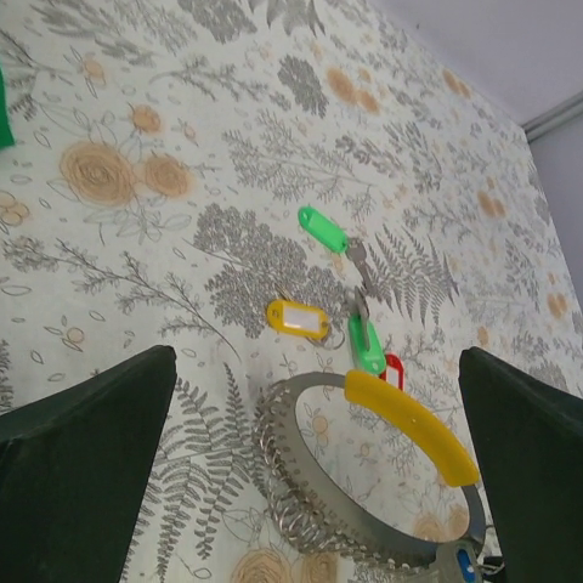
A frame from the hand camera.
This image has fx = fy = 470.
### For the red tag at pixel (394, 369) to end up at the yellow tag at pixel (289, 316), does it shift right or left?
Left.

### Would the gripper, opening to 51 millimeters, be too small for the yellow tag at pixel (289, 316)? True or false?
False.

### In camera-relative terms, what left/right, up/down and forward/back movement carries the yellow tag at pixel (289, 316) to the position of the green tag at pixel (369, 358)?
Right by 55 millimeters; down by 32 millimeters; forward by 33 millimeters.

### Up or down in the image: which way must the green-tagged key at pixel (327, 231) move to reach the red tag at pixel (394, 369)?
Down.

